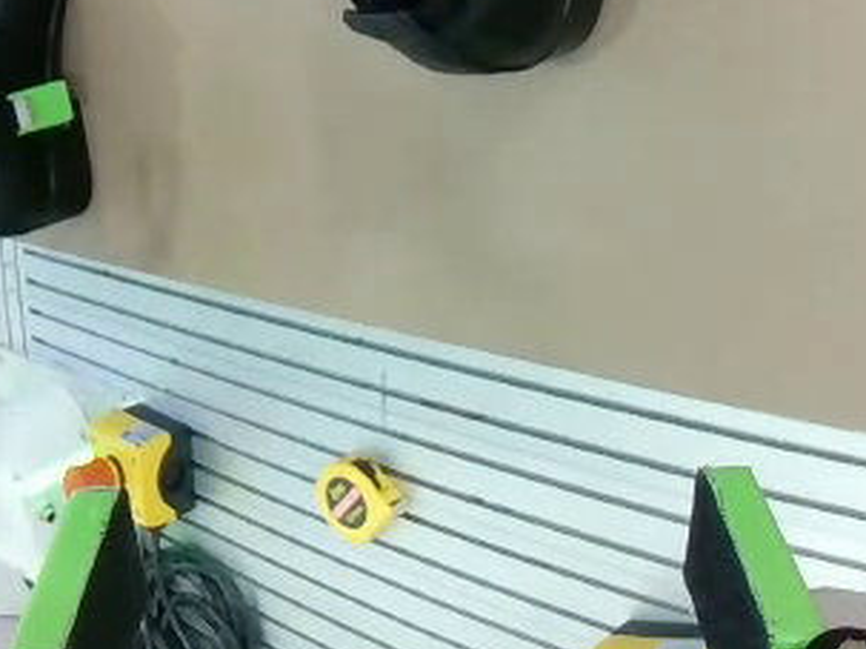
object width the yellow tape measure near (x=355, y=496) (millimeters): 59
